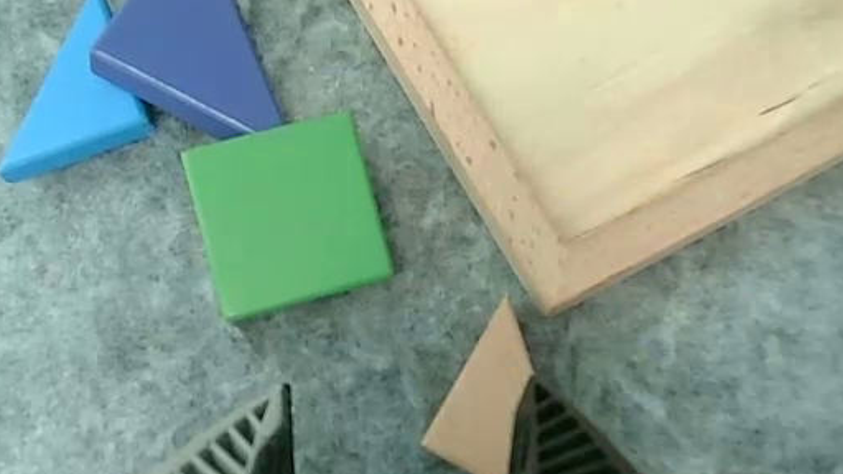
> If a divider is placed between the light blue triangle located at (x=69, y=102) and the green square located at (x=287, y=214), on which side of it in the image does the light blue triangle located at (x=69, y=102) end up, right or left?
left
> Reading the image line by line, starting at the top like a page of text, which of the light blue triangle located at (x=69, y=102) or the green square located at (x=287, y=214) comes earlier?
the light blue triangle
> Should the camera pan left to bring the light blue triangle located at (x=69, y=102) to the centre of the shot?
yes
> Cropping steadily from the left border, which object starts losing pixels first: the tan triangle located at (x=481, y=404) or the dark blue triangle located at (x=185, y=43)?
the dark blue triangle
